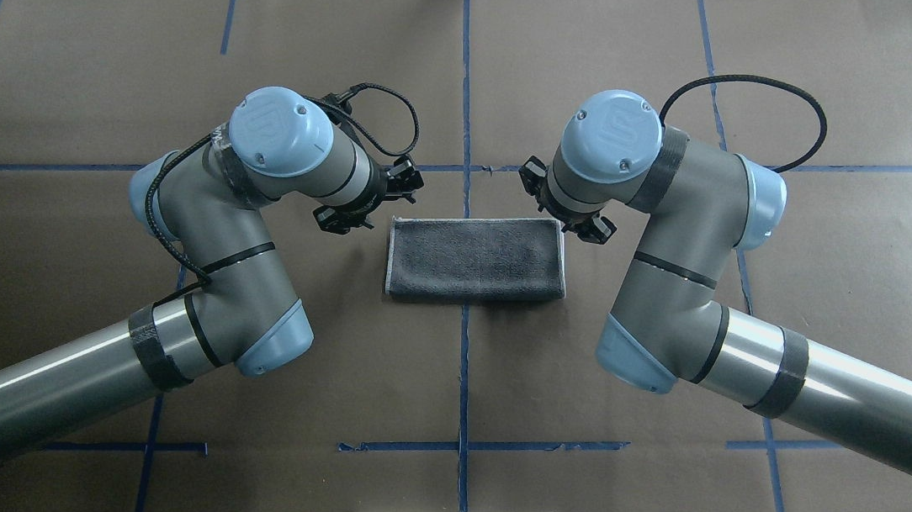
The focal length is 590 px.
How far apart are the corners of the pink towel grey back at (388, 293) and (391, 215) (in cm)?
11.8
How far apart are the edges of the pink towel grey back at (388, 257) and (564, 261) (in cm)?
25.0
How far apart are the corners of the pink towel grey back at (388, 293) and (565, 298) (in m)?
0.25
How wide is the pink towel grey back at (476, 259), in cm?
11.9
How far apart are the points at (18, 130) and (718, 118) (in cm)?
108.9
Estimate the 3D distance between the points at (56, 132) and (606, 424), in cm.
92.3
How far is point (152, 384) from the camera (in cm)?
51.4
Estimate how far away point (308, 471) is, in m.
0.74
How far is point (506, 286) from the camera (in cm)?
81.8
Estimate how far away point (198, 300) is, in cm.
53.2
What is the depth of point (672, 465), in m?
0.75
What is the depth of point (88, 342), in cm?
50.7
